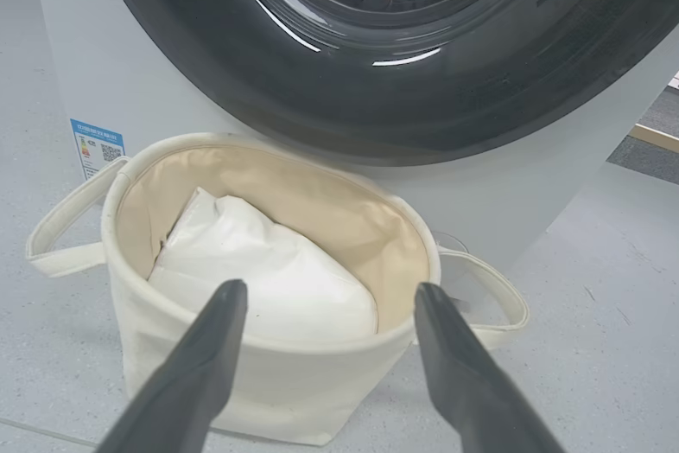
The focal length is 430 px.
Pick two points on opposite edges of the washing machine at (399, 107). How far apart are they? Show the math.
Real span: about 63.4 cm
Edges: (65, 107), (648, 107)
Span in pixels = 648 - 65 = 583 px
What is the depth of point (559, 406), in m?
0.594
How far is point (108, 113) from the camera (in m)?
0.508
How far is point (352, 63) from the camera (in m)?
0.396
